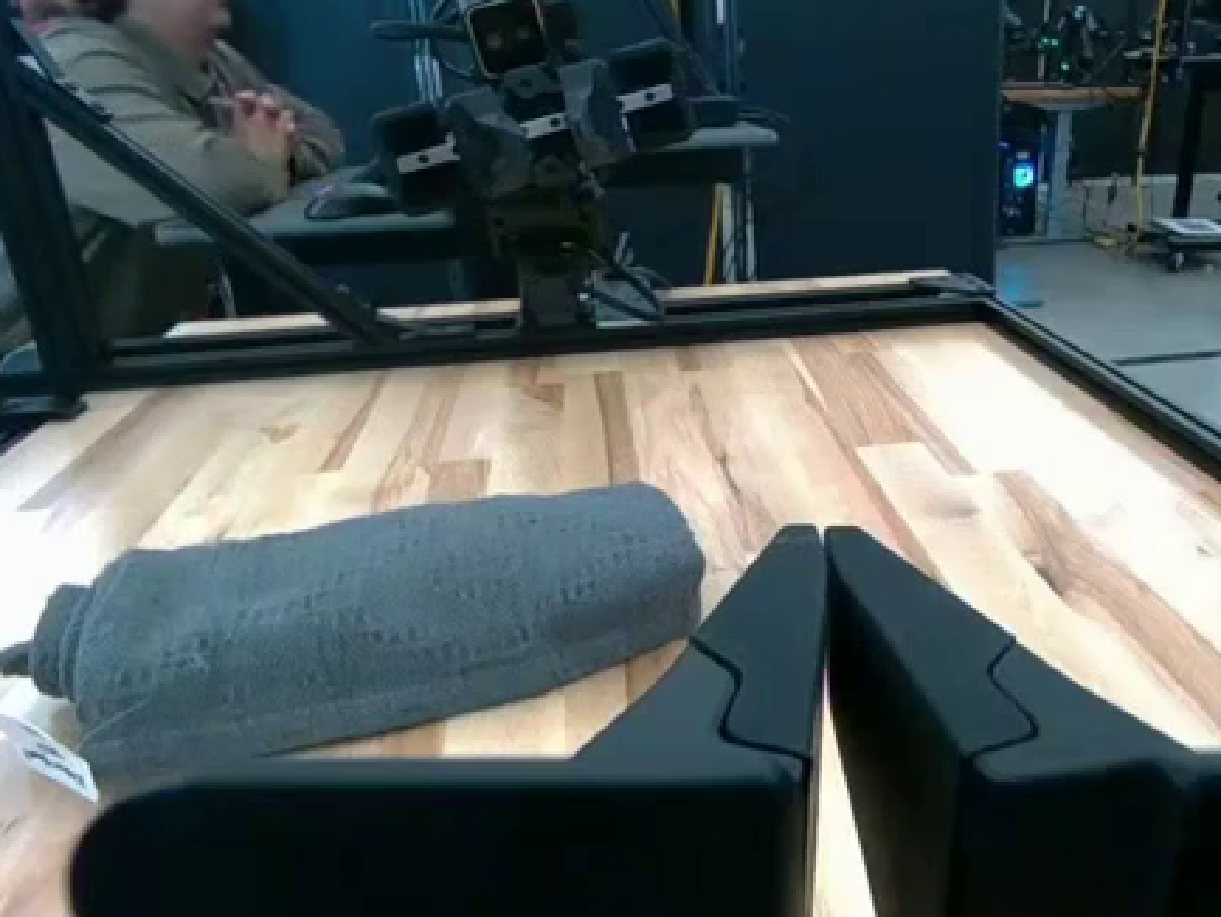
I'd like the real length of the cloth at x=381, y=623, please.
24.2 cm

Based on this photo, what's the distance between the cloth at x=381, y=623 and the small white label at x=43, y=752?
12.2 cm

